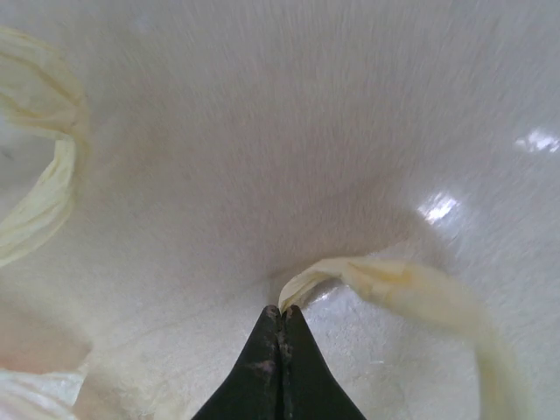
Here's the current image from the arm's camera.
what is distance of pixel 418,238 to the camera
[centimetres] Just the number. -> 8.7
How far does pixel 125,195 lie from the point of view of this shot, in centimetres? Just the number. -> 9.1
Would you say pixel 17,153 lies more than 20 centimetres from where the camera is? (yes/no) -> no
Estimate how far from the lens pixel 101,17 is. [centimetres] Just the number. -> 7.5
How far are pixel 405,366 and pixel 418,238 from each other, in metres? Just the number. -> 0.043
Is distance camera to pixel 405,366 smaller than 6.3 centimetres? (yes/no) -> no
